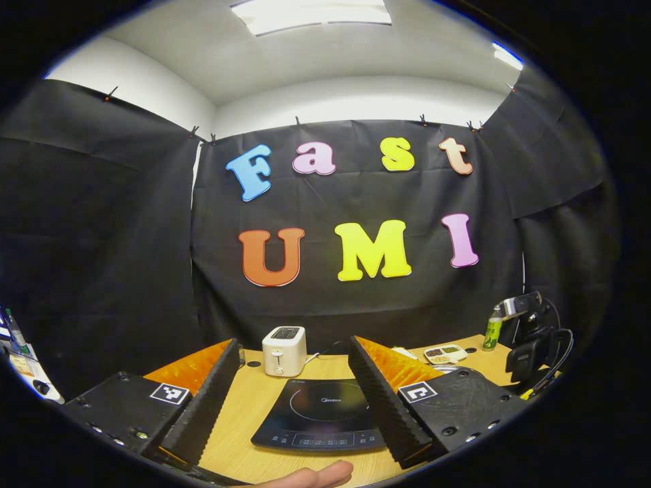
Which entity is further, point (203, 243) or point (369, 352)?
point (203, 243)

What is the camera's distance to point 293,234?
98.5 cm

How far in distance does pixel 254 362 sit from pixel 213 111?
8.718ft

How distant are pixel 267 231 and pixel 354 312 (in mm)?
583

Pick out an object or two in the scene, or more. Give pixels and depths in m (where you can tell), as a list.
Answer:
- black induction cooktop (327, 423)
- white toaster (284, 351): 0.576 m
- wooden table (245, 413)

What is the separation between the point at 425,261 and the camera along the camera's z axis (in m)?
0.944

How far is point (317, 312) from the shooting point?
0.925 meters

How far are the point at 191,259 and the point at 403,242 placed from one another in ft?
3.421

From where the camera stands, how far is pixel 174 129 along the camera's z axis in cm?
85.4

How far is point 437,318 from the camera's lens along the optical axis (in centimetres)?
87.7

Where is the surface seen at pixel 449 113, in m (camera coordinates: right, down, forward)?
(1.025, -1.149, 1.194)

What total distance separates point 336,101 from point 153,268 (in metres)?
1.900

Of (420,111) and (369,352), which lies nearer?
(369,352)

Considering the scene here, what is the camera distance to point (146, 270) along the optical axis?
0.657 m

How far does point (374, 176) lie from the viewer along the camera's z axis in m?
1.041

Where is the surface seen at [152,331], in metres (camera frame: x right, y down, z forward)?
(-0.691, 0.412, 0.607)

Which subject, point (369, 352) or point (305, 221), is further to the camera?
point (305, 221)

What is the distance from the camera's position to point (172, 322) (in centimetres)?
71.3
